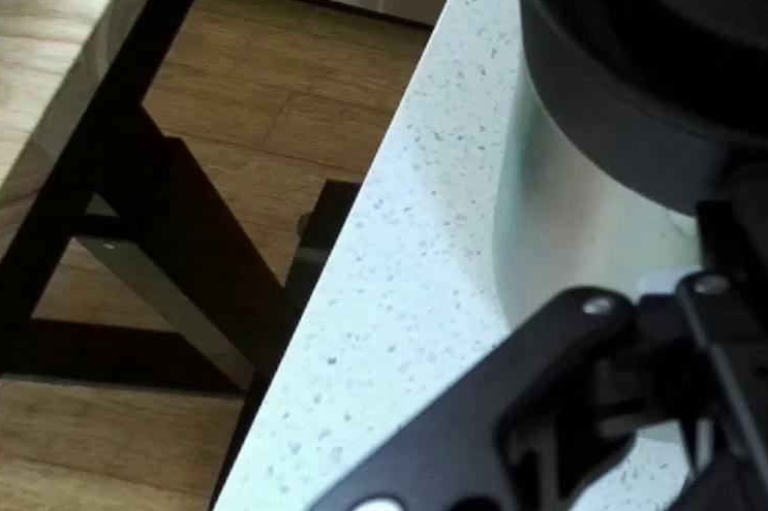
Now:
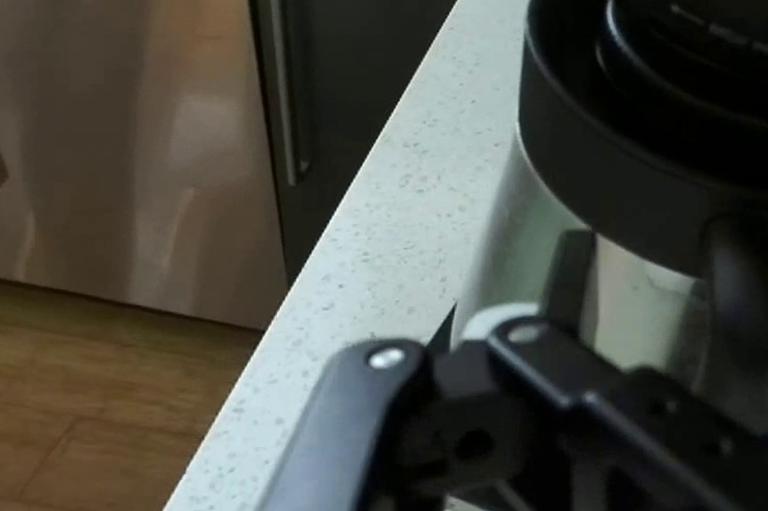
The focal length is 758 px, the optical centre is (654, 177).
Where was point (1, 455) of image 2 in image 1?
[241, 116]
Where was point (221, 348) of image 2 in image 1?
[395, 42]
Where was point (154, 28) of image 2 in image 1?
out of view
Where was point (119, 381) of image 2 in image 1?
[319, 65]
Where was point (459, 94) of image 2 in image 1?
out of view
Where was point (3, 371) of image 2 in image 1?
[228, 52]
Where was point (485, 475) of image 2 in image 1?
on the gripper
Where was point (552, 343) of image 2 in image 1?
on the gripper
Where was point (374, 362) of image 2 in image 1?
on the gripper
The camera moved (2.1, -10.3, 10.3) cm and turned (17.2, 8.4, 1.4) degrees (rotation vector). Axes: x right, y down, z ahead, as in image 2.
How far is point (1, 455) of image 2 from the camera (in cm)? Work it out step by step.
Match in image 1: (241, 116)
Lens distortion: small
With the camera's turn undone = (241, 116) rotated by (-17.2, -8.4, -1.4) degrees = (71, 365)
Shift in y = 365 - 455 = -90 px
Pixels from centre = 365 - 177 = 188 px
Depth = (focal length * move down - pixels from centre * move ahead) / shift = (758 * (-10.3) - 188 * 10.3) / (-90) = (-7807.4 - 1936.4) / (-90) = -9743.8 / (-90) = 108.3 cm
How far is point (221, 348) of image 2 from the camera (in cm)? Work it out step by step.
Match in image 1: (395, 42)
Lens distortion: small
With the camera's turn undone = (395, 42) rotated by (-17.2, -8.4, -1.4) degrees = (264, 279)
Shift in y = 279 - 348 = -69 px
Pixels from centre = 279 - 177 = 102 px
Depth = (focal length * move down - pixels from centre * move ahead) / shift = (758 * (-10.3) - 102 * 10.3) / (-69) = (-7807.4 - 1050.6) / (-69) = -8858 / (-69) = 128.4 cm
